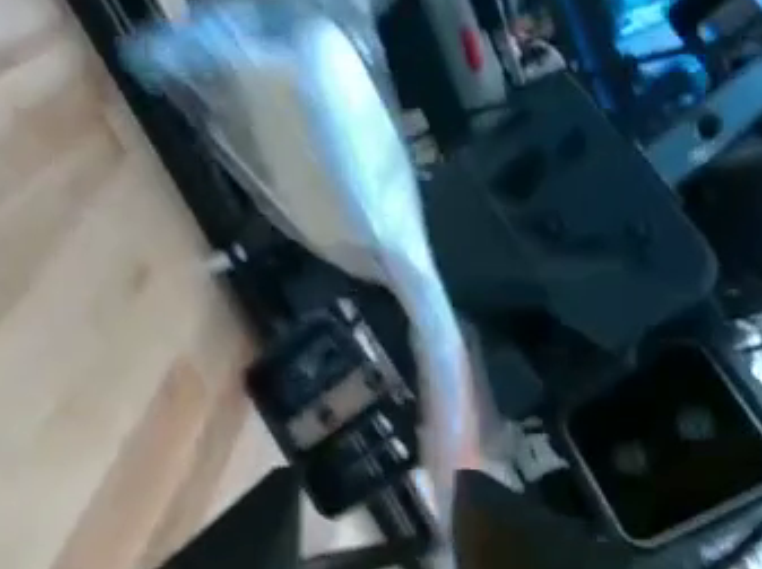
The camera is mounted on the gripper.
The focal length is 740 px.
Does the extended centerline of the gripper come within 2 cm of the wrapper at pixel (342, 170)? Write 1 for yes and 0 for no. 0
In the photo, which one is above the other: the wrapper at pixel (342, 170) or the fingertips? the wrapper at pixel (342, 170)
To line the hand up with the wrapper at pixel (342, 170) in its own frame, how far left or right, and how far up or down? left by 0.6 cm, then up by 4.6 cm
